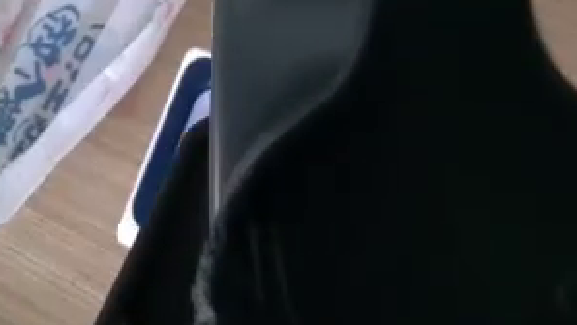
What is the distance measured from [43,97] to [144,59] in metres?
0.090

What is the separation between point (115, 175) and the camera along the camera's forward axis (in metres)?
0.376

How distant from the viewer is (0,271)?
380 millimetres

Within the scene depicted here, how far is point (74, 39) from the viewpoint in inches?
15.65

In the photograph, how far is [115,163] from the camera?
0.378 metres

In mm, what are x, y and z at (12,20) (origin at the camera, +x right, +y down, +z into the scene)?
(-181, -94, 408)

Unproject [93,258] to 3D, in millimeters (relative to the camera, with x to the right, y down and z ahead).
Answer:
(-115, 56, 367)

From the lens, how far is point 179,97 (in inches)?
11.91

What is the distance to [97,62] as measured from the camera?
389 millimetres

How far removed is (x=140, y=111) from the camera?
1.253 feet

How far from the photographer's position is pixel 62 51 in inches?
15.66

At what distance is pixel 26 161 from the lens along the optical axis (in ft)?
1.123

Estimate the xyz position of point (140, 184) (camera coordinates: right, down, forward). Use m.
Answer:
(-0.073, 0.011, 0.306)
